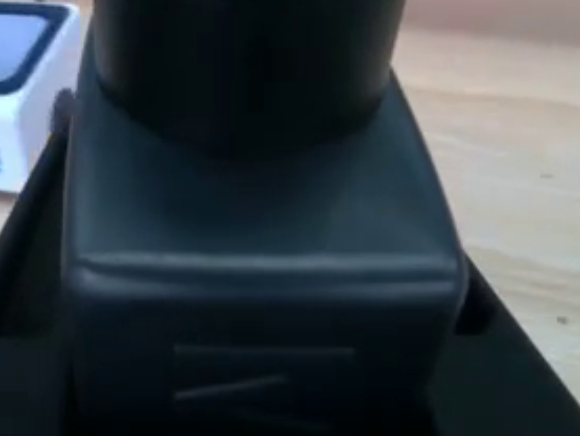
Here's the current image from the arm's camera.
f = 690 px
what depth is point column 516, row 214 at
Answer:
40.7 centimetres.
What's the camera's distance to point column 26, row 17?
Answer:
41.5 centimetres.
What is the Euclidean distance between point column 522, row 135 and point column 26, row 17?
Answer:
31.8 centimetres.
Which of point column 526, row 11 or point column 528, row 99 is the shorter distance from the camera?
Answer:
Point column 528, row 99.
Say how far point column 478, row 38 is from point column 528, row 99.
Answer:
8.2 centimetres.
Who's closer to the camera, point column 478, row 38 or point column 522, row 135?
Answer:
Point column 522, row 135.
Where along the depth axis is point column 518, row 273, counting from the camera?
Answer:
37.7 centimetres.
